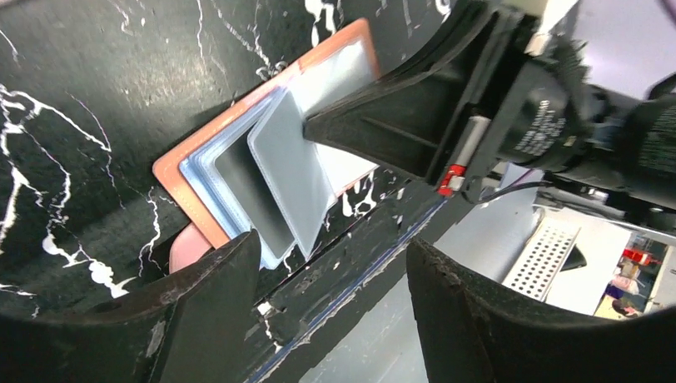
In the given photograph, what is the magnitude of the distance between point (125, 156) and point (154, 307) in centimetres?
11.5

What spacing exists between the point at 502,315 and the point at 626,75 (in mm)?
732

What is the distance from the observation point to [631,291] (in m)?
2.633

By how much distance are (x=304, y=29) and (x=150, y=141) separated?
105 mm

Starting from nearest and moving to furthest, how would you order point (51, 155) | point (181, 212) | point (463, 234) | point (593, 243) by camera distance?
point (51, 155) → point (181, 212) → point (463, 234) → point (593, 243)

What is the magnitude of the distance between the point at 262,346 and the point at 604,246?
10.490 ft

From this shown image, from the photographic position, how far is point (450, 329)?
0.088m

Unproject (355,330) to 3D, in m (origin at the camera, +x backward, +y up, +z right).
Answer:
(-0.380, -0.148, 0.019)

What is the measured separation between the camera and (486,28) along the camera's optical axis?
0.174 metres

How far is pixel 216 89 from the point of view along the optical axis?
18.1 centimetres

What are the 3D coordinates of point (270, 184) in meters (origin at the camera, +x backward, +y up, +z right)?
(-0.182, 0.004, -0.034)

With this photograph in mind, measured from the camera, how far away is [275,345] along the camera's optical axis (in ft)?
0.953

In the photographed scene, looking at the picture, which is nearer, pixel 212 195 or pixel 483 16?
pixel 483 16

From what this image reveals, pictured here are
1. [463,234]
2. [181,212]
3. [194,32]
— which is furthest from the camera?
[463,234]

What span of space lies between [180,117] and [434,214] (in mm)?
320

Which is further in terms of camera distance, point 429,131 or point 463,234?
point 463,234

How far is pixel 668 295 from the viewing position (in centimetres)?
258.2

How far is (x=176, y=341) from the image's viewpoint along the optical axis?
0.071 meters

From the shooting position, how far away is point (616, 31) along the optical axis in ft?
1.896

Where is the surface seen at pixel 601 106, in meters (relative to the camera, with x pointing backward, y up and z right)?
(-0.197, 0.047, 0.145)

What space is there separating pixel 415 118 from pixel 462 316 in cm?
14.3

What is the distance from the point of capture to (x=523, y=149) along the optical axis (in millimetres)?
204

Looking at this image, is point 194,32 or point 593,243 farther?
point 593,243
